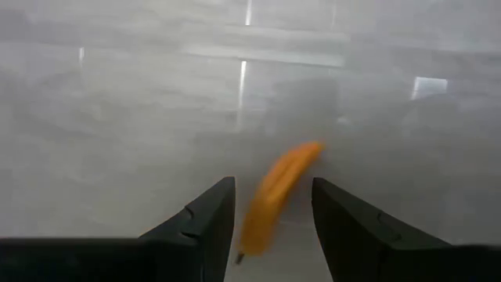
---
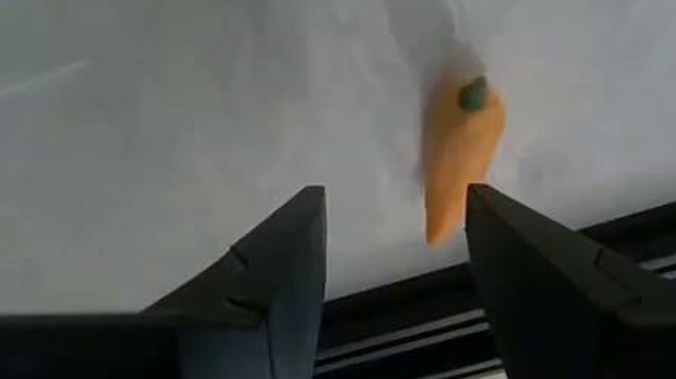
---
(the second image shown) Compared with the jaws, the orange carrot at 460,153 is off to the right.
